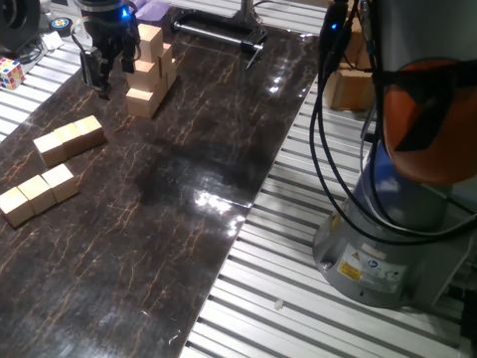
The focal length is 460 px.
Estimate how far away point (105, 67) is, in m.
0.756
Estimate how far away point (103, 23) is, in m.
0.702
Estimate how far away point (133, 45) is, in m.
0.825
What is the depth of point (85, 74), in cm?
74.6
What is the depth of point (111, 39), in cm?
74.8
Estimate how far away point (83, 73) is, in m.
0.743
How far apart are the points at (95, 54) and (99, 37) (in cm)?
2.8
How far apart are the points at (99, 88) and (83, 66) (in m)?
0.053
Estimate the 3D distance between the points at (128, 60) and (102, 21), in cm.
14.1
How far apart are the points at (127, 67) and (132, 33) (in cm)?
6.5
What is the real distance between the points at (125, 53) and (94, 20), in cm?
13.3
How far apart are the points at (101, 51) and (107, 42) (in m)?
0.019
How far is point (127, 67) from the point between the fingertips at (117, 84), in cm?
4.3
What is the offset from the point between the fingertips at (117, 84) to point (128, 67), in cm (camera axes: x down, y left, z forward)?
-3.5, -1.8, 1.8
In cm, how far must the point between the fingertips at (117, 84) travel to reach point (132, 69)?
4.4
